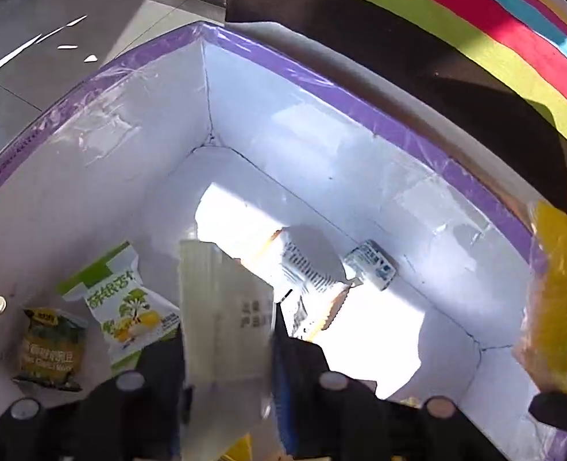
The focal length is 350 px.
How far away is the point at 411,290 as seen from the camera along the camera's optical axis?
0.26 m

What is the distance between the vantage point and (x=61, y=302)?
0.20 meters

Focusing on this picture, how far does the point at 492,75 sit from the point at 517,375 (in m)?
0.19

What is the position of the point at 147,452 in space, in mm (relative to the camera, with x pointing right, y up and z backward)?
(-28, -49, -62)

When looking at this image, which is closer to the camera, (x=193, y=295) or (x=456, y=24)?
(x=193, y=295)

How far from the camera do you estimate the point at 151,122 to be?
0.21m

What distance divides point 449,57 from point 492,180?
0.07 metres

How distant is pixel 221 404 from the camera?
0.276 feet

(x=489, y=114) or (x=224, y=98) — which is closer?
(x=489, y=114)

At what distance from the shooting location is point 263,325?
9.2 centimetres

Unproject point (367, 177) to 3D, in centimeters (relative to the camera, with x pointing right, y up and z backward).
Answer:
(5.1, 3.1, -20.7)

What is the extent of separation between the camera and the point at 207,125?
256 millimetres

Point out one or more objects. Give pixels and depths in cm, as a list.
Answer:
- green-and-white packet (126, 304): 20.0 cm
- pale white snack packet (220, 326): 8.3 cm
- dark green pea packet (51, 350): 18.6 cm

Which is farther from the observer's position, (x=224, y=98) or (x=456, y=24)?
(x=224, y=98)

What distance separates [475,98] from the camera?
0.467 feet

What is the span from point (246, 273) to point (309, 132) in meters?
0.14

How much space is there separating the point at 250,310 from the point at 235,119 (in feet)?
0.59

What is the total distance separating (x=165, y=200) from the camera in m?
0.25
